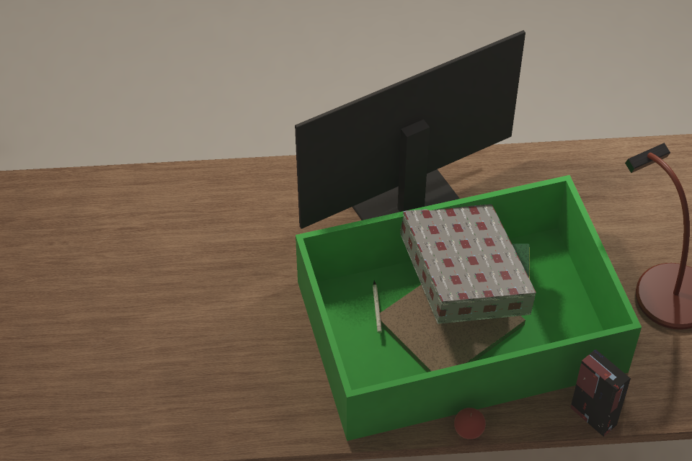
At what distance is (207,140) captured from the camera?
165.37 inches

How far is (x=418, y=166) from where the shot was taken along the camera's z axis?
3111 millimetres

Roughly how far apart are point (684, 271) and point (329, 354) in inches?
30.21

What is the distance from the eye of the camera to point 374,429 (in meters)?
2.89

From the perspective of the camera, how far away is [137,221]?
3231mm

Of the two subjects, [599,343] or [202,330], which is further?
[202,330]

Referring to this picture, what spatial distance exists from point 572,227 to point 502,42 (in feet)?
1.41

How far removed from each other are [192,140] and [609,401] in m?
1.79

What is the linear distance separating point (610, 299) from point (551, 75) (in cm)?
151.5

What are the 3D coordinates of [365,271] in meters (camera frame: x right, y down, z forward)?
(0.041, 0.089, 3.144)

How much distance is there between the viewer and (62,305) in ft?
10.16

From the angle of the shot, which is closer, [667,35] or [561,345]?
[561,345]

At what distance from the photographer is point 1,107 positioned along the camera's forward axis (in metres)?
4.28

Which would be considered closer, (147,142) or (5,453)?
(5,453)

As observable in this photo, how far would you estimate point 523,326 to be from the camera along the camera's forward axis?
10.032 ft

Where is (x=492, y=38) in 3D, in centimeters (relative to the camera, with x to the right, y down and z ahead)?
(44.8, -58.6, 444.5)

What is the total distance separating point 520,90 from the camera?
431.6 centimetres
